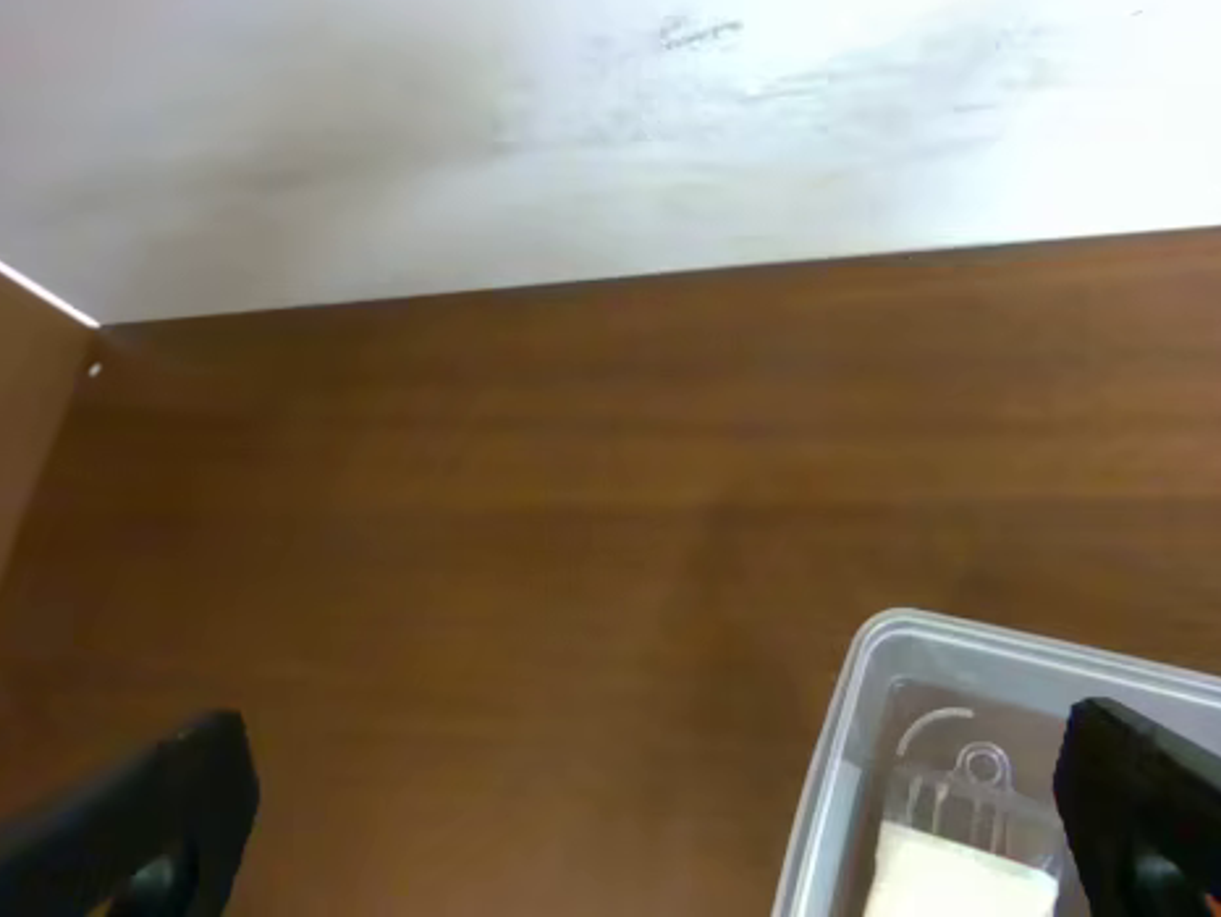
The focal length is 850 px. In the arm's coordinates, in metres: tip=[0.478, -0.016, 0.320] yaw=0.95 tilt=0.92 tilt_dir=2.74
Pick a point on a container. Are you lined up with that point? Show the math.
Container: pixel (960, 690)
Spot straight below the gripper: (859, 820)
Gap right in the picture ~ 0.051 m
Gap up in the picture ~ 0.056 m
Picture right, in the arm's axes = (cos(yaw), sin(yaw)) = (cos(0.95), sin(0.95)) = (0.582, 0.813)
Picture up, in the arm's axes = (-sin(yaw), cos(yaw)) = (-0.813, 0.582)
Move = gap right * picture right + gap up * picture up = 0.051 * (0.582, 0.813) + 0.056 * (-0.813, 0.582) = (-0.016, 0.074) m
New position = tip + move = (0.478, -0.016) + (-0.016, 0.074) = (0.462, 0.058) m
Length of the move = sqrt((-0.016)**2 + 0.074**2) = 0.076 m
Lined up (within 0.02 m)? 0.076 >= 0.02, so no
